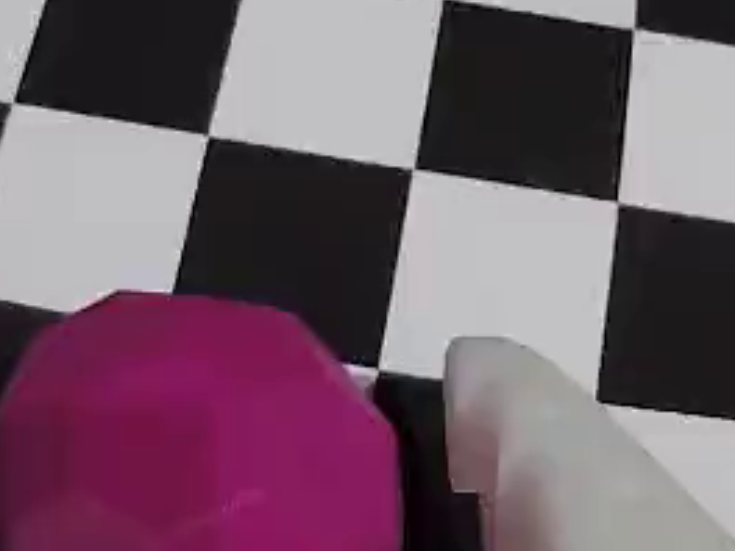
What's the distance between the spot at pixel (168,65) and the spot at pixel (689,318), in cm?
They're about 5.7 centimetres apart.
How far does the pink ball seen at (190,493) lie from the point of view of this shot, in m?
0.103 metres.
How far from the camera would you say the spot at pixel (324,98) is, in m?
It's roughly 0.150 metres from the lens.
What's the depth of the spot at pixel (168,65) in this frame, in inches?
Close to 5.9 inches.
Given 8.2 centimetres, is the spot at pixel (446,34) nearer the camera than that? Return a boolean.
false
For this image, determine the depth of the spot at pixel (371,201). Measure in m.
Roughly 0.145 metres.
